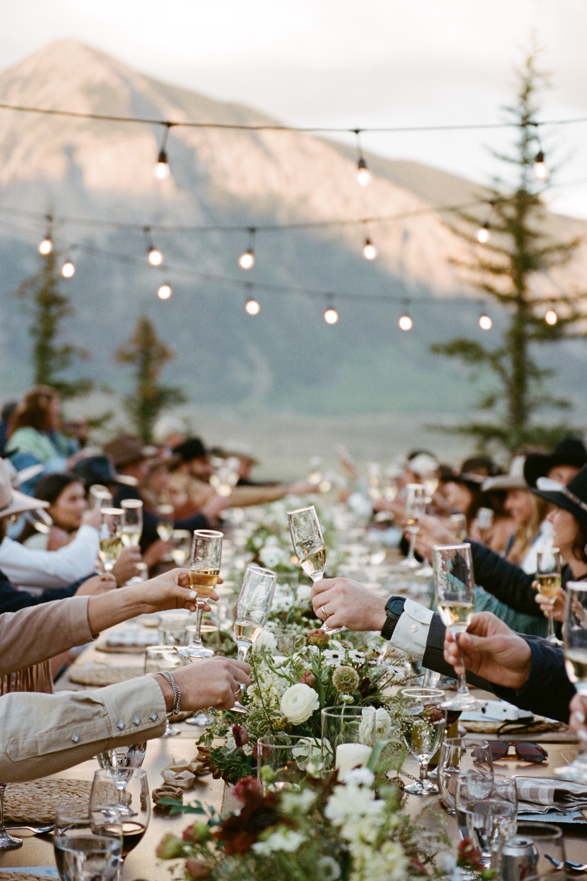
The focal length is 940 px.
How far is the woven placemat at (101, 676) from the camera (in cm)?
279.3
